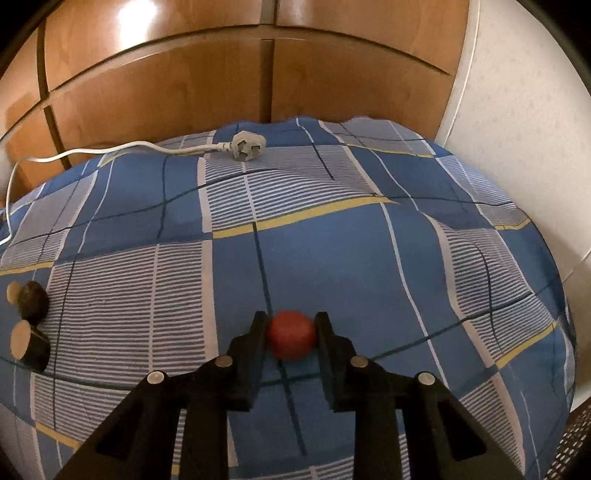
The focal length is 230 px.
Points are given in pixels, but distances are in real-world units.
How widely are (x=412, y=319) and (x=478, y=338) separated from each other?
63 millimetres

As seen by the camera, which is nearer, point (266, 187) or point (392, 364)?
point (392, 364)

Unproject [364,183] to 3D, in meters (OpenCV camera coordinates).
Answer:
(0.079, -0.079, 0.225)

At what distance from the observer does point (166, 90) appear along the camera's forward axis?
22.9 cm

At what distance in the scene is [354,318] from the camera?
132mm

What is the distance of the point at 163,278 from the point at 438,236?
0.665 feet

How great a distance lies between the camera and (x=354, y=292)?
0.144 m

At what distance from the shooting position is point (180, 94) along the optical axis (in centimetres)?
24.2

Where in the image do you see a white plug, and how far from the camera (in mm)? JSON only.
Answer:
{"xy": [246, 146], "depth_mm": 221}

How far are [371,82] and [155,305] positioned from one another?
43.4 centimetres

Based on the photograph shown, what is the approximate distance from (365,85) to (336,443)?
0.454 meters

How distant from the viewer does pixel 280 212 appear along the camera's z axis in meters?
0.168

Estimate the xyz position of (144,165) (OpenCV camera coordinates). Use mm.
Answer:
(-157, -100, 193)

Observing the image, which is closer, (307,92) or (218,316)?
(218,316)

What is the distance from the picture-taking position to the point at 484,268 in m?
0.133

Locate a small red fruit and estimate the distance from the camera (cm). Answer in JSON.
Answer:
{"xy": [291, 333], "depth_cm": 10.0}

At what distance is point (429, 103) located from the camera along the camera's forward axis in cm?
32.7

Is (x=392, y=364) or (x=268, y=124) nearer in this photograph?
(x=392, y=364)

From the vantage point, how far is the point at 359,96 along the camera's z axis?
1.013 ft
